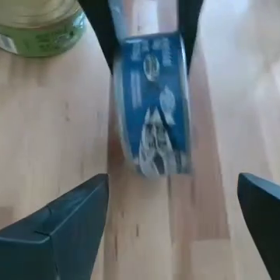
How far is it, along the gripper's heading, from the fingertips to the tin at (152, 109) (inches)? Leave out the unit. 0.9
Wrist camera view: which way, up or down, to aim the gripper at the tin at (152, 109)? up
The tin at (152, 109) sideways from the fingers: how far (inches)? left: 0.4
